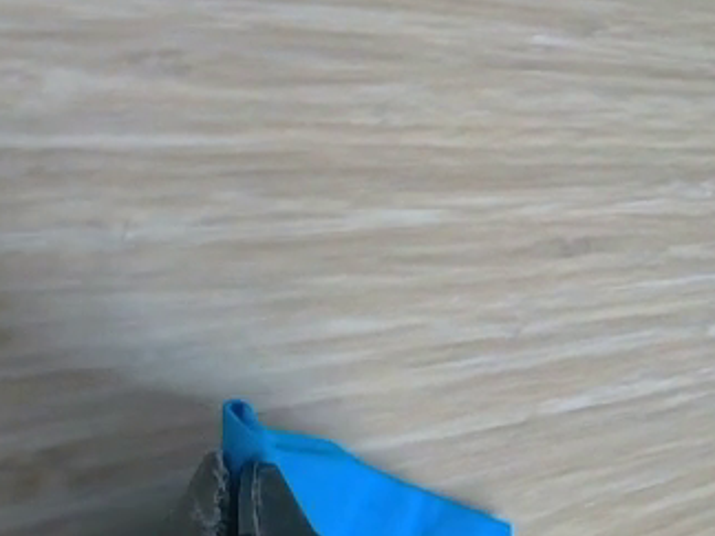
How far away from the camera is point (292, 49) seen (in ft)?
0.751

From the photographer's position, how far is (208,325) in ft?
0.702

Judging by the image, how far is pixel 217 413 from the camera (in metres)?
0.215

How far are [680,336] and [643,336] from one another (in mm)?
20

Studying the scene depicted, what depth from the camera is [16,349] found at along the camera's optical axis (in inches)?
7.34

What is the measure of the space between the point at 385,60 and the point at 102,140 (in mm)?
84

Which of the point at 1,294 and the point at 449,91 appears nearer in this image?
the point at 1,294

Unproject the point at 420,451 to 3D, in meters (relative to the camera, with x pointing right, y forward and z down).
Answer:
(0.018, 0.253, 0.054)

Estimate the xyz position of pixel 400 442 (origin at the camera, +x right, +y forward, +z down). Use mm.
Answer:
(12, 249, 50)

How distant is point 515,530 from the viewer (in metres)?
0.275

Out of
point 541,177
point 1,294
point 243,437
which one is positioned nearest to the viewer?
point 243,437

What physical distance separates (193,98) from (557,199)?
0.126 m

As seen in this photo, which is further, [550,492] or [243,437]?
[550,492]

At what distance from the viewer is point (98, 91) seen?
0.653ft

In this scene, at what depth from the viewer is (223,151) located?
21.7 cm

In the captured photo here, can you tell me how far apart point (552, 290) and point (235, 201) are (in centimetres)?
11.5

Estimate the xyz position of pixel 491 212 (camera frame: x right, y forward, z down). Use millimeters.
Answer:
(39, 268, -16)

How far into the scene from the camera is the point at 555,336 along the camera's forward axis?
28.4 centimetres

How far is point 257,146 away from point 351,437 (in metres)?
0.083

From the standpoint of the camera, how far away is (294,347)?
0.750ft

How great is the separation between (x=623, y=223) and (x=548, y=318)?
0.046 m

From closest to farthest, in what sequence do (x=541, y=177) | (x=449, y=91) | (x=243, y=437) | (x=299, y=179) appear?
1. (x=243, y=437)
2. (x=299, y=179)
3. (x=449, y=91)
4. (x=541, y=177)

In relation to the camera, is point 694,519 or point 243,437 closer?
point 243,437
